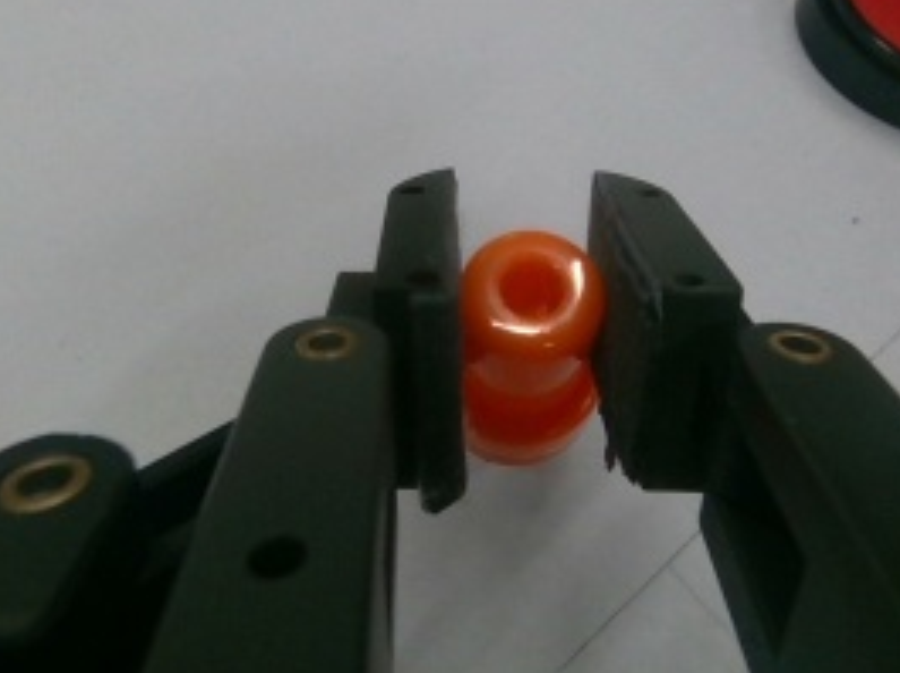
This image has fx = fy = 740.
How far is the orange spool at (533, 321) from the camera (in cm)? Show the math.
Actual size ≈ 3.5 cm
Edge pixels: (533, 232), (533, 460)
Apparent size = 460 - 232 = 228 px
Distance from the camera = focal length · actual size / apparent size = 740 · 3.5 / 228 = 11.4 cm
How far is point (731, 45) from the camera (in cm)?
17.6
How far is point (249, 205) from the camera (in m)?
0.149
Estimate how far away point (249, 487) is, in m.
0.059
